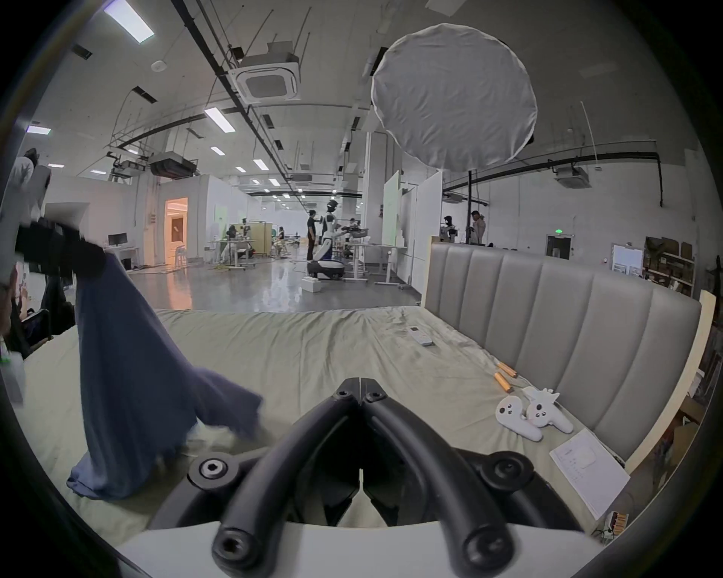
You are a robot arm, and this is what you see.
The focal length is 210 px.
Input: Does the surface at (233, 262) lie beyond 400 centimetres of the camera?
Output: Yes
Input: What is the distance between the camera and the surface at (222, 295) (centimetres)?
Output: ~285.6 centimetres
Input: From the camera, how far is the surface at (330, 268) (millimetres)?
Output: ~3922 millimetres
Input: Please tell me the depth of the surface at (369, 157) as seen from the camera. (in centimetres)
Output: ~536.6 centimetres
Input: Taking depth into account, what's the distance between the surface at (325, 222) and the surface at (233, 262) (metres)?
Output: ~3.244 metres
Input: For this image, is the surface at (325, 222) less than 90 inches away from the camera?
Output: No
